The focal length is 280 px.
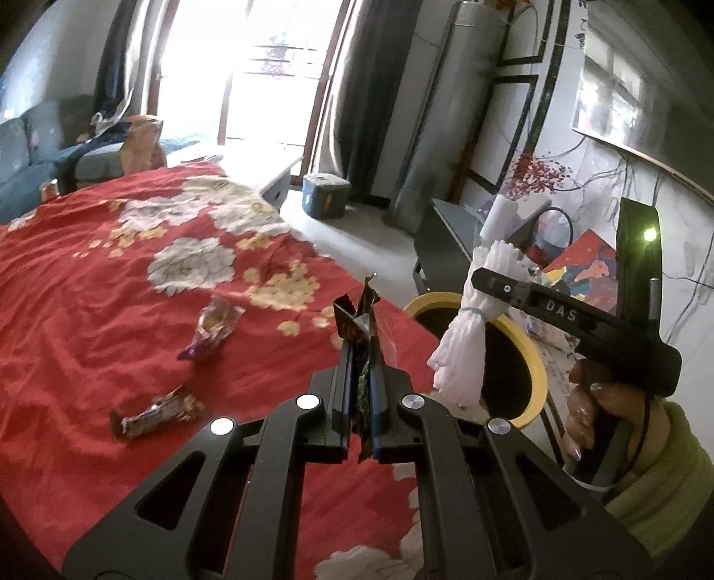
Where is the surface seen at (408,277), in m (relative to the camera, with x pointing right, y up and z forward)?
(0.277, 0.035, 1.468)

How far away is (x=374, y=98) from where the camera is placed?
1571 mm

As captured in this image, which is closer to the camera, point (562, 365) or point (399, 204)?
point (562, 365)

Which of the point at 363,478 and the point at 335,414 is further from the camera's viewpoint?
the point at 363,478

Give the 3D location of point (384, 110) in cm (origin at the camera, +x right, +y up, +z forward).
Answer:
(19.6, 122.9, 166.2)

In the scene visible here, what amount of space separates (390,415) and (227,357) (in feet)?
0.590

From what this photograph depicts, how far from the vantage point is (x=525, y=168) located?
2.889ft

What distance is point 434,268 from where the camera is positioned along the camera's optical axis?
3.770ft

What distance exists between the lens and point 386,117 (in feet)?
5.602

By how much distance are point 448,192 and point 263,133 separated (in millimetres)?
1607

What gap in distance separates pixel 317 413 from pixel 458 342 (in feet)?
0.491

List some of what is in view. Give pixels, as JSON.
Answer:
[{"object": "wrapper", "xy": [357, 316]}, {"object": "bed", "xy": [89, 312]}]

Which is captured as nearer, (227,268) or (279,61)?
(227,268)

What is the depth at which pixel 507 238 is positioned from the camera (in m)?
1.060

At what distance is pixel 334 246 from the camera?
155.7 centimetres

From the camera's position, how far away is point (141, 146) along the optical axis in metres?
0.628

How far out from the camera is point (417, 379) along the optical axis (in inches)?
8.99

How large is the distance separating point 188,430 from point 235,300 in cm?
13.7
